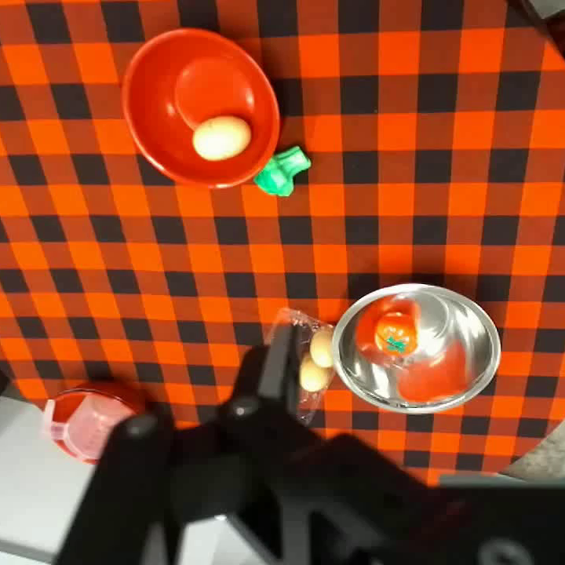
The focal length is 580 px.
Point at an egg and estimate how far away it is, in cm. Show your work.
Pixel: (222, 139)
Edges: (192, 138), (250, 138)
Size in the image = 250 − 192 = 58 px
Actual size ≈ 6.3 cm
Depth = focal length × actual size ÷ size in the image = 580 × 6.3 ÷ 58 = 63.0 cm
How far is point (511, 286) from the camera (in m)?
0.706
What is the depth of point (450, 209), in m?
0.666
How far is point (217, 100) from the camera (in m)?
0.628
